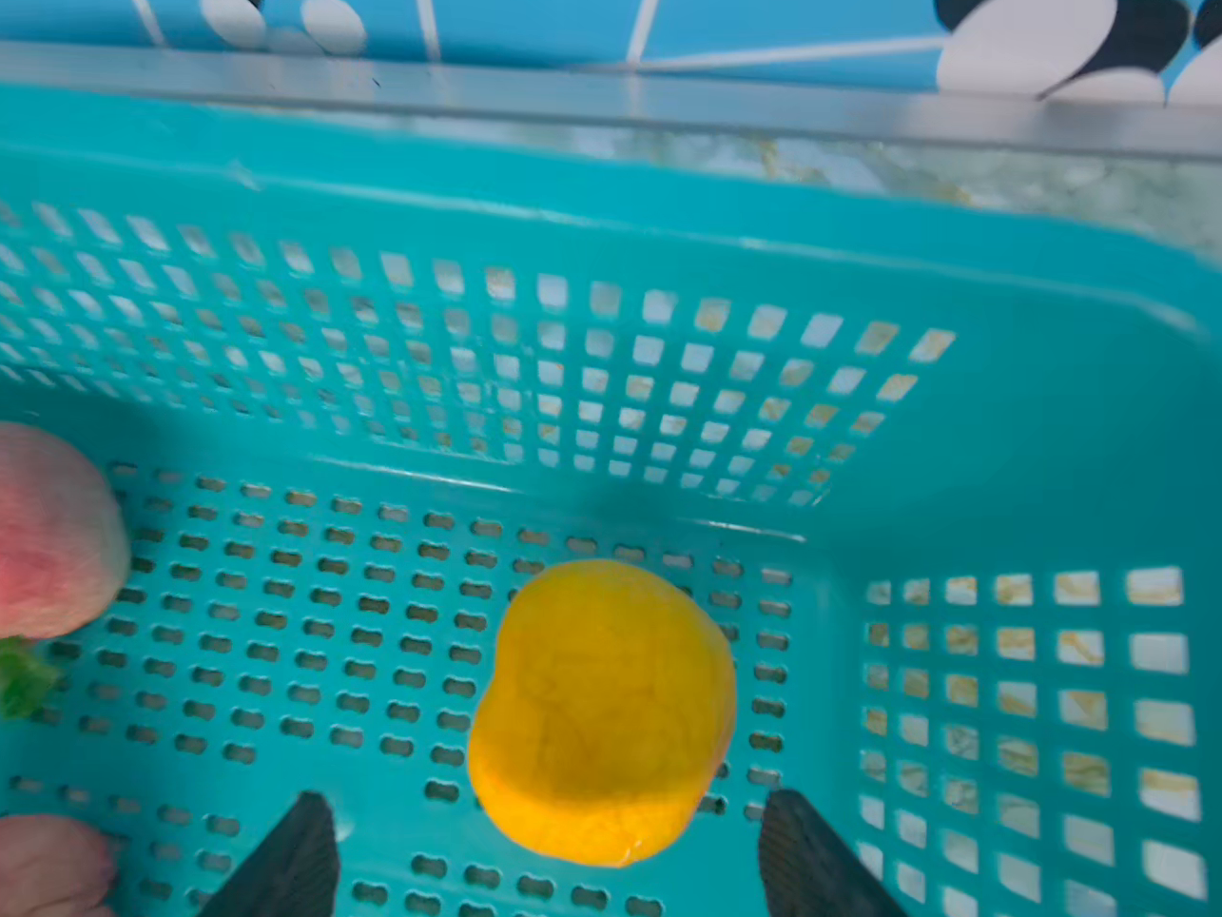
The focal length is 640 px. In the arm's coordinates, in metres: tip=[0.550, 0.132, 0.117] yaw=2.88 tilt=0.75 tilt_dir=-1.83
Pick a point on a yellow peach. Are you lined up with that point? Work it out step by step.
Yellow peach: pixel (599, 712)
Spot straight below the gripper: (534, 785)
Error right in the picture ≈ 0.014 m
Error up in the picture ≈ 0.014 m
Picture right, in the arm's axes = (cos(yaw), sin(yaw)) = (cos(2.88), sin(2.88)) = (-0.966, 0.259)
Picture up, in the arm's axes = (-sin(yaw), cos(yaw)) = (-0.259, -0.966)
Move = error right × picture right + error up × picture up = 0.014 × (-0.966, 0.259) + 0.014 × (-0.259, -0.966) = (-0.017, -0.010) m
Goal = tip + move = (0.550, 0.132) + (-0.017, -0.010) = (0.533, 0.122) m
Distance to move = √((-0.017)² + (-0.010)²) = 0.01972 m
Lined up (within 0.02 m)? 0.01972 < 0.02, so yes
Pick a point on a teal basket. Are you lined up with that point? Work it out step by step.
Teal basket: pixel (472, 204)
Spot straight below the gripper: (534, 785)
Error right in the picture ≈ -0.012 m
Error up in the picture ≈ 0.095 m
Picture right, in the arm's axes = (cos(yaw), sin(yaw)) = (cos(2.88), sin(2.88)) = (-0.966, 0.259)
Picture up, in the arm's axes = (-sin(yaw), cos(yaw)) = (-0.259, -0.966)
Move = error right × picture right + error up × picture up = -0.012 × (-0.966, 0.259) + 0.095 × (-0.259, -0.966) = (-0.013, -0.095) m
Goal = tip + move = (0.550, 0.132) + (-0.013, -0.095) = (0.537, 0.037) m
Distance to move = √((-0.013)² + (-0.095)²) = 0.096 m
Lined up (within 0.02 m)? 0.096 ≥ 0.02, so no
